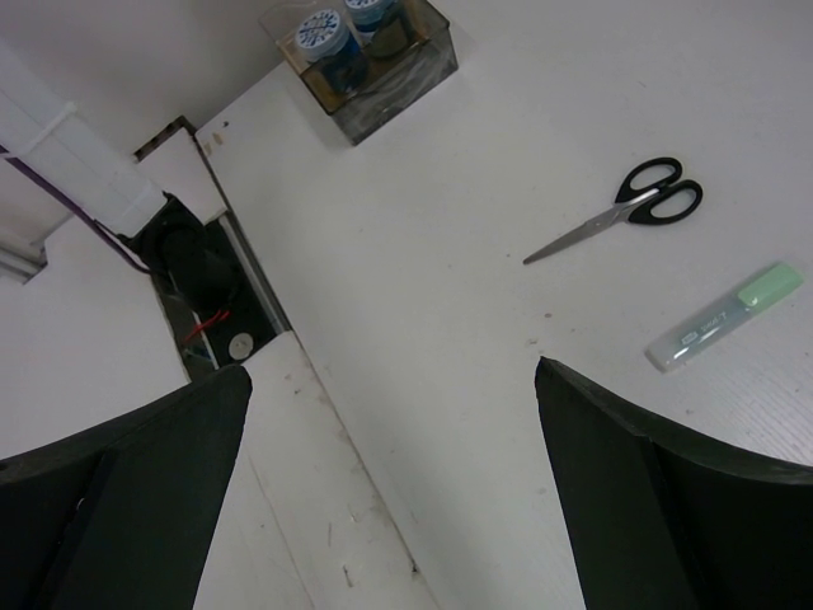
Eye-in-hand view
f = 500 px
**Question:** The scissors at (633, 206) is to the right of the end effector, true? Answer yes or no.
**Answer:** Yes

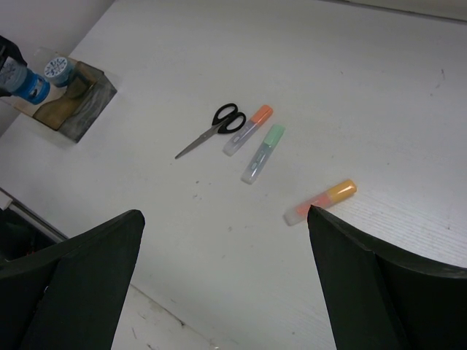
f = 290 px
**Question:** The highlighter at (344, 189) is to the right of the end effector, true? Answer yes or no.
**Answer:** Yes

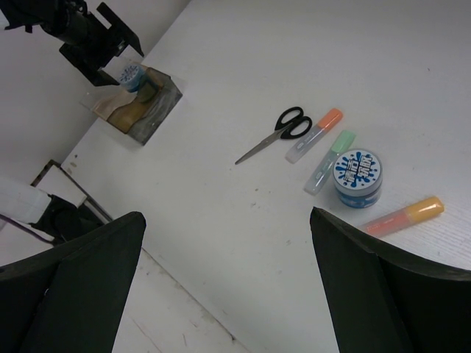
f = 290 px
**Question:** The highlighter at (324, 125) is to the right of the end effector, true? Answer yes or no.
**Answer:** Yes

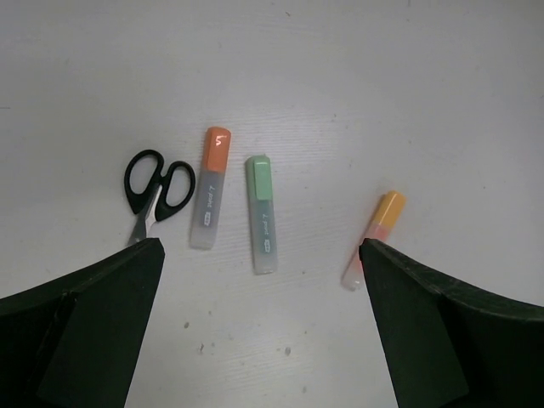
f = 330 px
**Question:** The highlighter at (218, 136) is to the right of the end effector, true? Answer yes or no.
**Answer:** No

